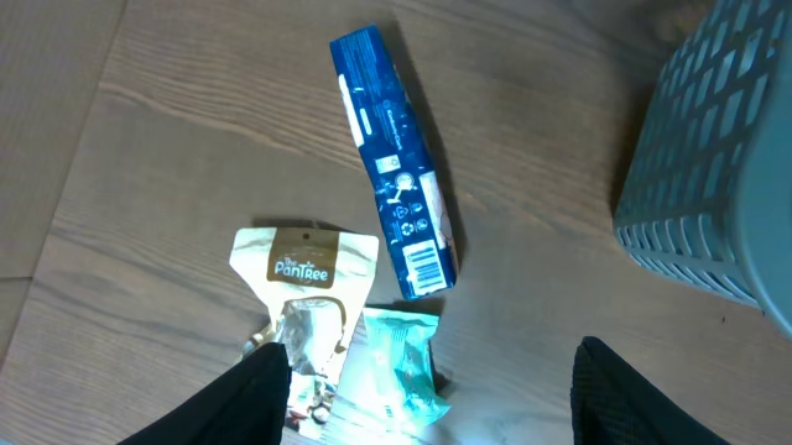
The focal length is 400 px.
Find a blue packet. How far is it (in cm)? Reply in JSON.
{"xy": [384, 124], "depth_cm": 39.0}
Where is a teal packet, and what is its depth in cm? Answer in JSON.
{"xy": [400, 331], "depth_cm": 40.5}
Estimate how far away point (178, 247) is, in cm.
48.4
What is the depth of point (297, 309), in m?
0.42
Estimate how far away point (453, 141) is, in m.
0.45
